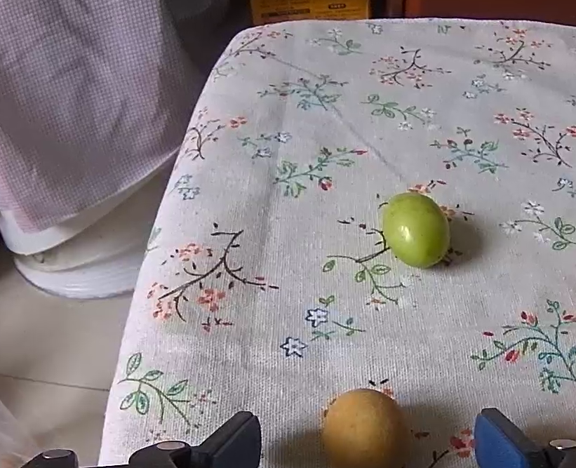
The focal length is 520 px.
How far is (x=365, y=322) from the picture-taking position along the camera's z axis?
201 mm

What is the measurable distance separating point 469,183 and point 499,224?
0.032 m

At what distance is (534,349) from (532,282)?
38mm

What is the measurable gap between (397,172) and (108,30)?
13.68 inches

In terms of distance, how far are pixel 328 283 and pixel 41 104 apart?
413mm

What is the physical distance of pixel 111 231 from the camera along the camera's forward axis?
0.609 m

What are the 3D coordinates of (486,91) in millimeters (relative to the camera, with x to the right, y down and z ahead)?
(129, -98, 325)

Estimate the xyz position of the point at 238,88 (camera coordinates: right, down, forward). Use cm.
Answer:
(-3.5, -9.6, 33.7)

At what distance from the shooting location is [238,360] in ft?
0.627

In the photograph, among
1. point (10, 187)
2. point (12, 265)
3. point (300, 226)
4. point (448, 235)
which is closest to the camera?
point (448, 235)

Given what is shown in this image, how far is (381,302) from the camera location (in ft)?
0.683

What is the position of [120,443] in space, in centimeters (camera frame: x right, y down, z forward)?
(-6.2, 7.2, 17.0)

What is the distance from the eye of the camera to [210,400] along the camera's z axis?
0.178 meters

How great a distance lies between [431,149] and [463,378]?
0.145 m

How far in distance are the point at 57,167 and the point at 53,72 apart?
99 millimetres

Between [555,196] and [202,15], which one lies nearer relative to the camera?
[555,196]

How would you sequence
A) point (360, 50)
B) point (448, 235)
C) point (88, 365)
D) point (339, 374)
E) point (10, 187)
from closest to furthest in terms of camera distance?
point (339, 374) < point (448, 235) < point (360, 50) < point (10, 187) < point (88, 365)

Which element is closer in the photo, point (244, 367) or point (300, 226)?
point (244, 367)

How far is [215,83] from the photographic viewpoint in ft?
1.151

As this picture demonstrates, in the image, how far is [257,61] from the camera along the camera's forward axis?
362 millimetres

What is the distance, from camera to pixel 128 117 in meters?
0.523

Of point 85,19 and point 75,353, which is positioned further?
point 75,353

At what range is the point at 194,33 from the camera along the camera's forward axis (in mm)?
528
